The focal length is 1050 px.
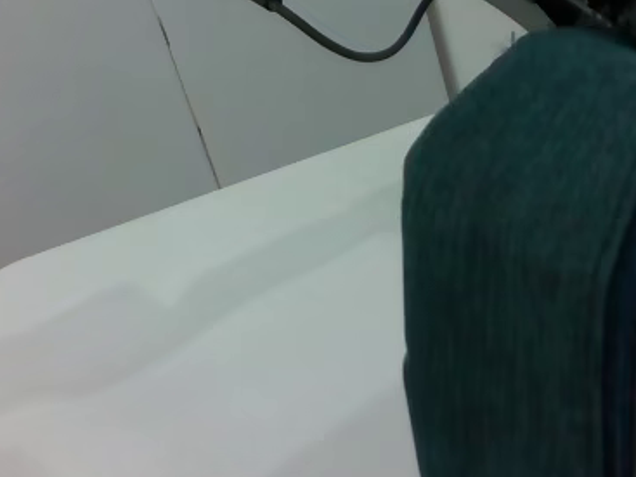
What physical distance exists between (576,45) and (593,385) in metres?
0.075

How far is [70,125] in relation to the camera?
4.660ft

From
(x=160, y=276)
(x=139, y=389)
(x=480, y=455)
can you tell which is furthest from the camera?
(x=160, y=276)

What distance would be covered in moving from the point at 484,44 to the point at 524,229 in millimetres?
1130

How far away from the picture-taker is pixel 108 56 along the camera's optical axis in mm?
1390

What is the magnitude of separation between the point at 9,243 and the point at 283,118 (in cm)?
41.7

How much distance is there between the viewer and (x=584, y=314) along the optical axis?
0.585ft

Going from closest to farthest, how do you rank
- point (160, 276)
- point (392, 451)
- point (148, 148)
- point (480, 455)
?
point (480, 455)
point (392, 451)
point (160, 276)
point (148, 148)

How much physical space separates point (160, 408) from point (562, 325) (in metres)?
0.348

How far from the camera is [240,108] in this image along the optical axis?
4.695ft

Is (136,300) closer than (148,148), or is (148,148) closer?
(136,300)

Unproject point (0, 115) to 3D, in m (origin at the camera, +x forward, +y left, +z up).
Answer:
(1.407, 0.422, 0.165)

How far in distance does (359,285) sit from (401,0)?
0.901 metres

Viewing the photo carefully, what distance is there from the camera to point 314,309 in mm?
553

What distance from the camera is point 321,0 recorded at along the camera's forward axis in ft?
4.549

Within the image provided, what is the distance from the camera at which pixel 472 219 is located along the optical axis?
19.6 cm

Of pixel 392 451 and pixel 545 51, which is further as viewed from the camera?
pixel 392 451

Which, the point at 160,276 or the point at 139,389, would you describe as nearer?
the point at 139,389

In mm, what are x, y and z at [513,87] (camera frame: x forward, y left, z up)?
(212, -40, 31)

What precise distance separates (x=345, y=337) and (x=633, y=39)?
0.305m

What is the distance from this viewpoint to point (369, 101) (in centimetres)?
144.4

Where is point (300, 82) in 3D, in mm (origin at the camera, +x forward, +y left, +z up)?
(1425, 24, 213)

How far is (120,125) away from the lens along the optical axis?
1.425 meters
